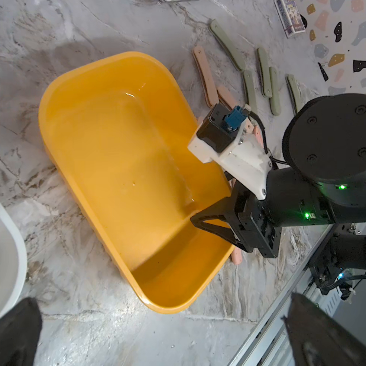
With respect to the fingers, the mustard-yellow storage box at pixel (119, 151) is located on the left.
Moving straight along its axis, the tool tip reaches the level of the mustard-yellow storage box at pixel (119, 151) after 22 cm.
